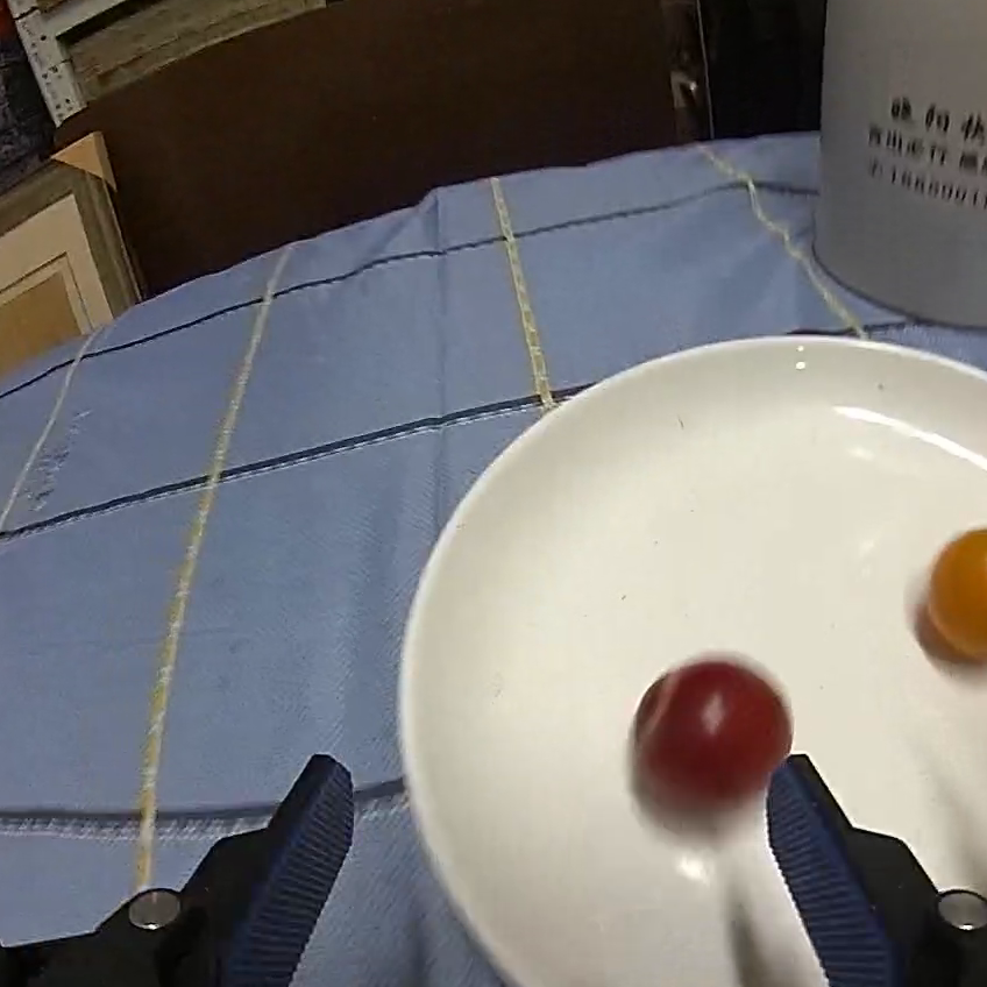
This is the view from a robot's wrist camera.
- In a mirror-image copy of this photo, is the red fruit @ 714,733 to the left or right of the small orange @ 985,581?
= right
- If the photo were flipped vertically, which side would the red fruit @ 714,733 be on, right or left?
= right
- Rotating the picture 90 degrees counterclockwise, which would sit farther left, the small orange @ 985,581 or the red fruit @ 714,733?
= the small orange
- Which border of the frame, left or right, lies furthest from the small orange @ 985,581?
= left
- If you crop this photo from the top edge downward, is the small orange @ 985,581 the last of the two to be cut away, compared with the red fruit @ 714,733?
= no
